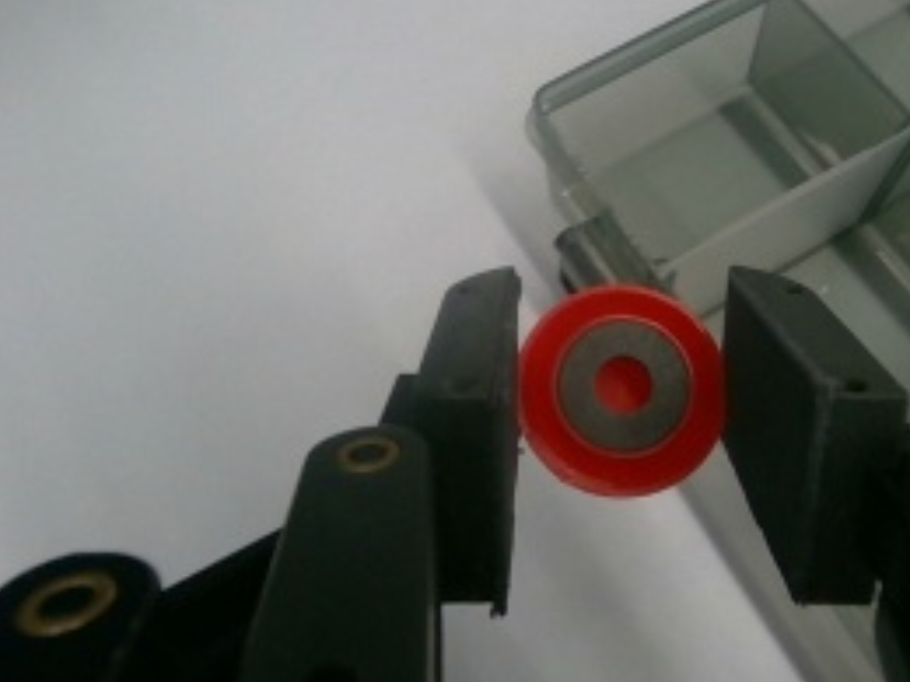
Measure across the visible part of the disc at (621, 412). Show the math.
Actual size ≈ 2.4 cm
Endpoints: (621, 288), (621, 494)
Apparent size = 494 - 288 = 206 px
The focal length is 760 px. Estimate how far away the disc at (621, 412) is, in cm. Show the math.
Depth = focal length · actual size / apparent size = 760 · 2.4 / 206 = 8.9 cm
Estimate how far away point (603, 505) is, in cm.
16.6
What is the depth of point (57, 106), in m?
0.217
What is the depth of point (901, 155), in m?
0.156
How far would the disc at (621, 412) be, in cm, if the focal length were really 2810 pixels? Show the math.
Depth = focal length · actual size / apparent size = 2810 · 2.4 / 206 = 32.7 cm
